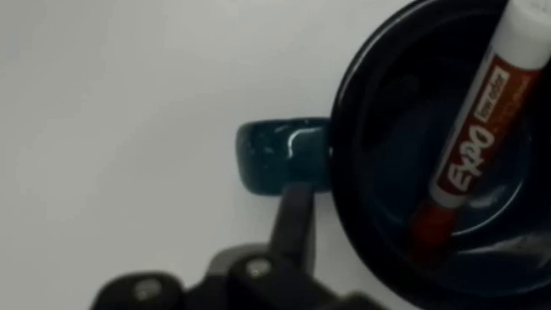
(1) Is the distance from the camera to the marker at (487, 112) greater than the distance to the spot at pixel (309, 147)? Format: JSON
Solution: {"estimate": false}
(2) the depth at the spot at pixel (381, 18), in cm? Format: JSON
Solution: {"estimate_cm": 27.0}
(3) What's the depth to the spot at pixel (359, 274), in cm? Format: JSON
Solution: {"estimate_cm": 27.6}
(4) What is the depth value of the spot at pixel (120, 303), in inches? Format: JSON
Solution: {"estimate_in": 4.3}
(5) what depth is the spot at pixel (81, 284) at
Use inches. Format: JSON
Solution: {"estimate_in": 11.2}
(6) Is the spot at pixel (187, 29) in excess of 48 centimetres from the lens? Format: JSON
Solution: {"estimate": false}
